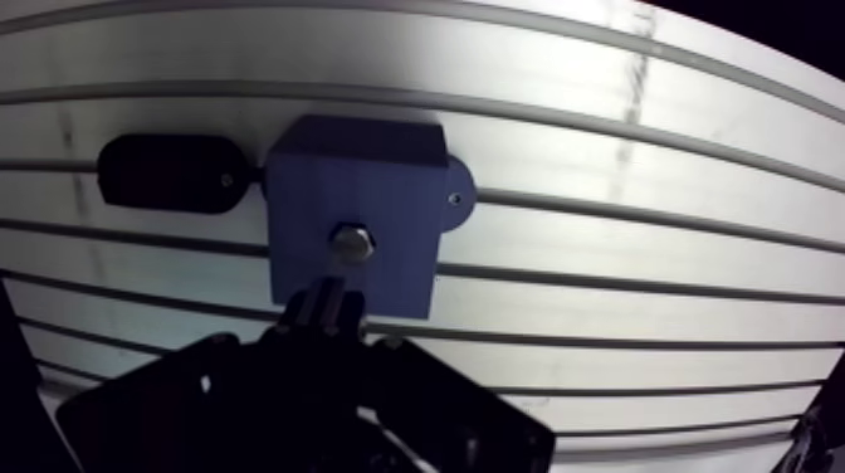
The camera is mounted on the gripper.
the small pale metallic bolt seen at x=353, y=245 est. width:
18 millimeters
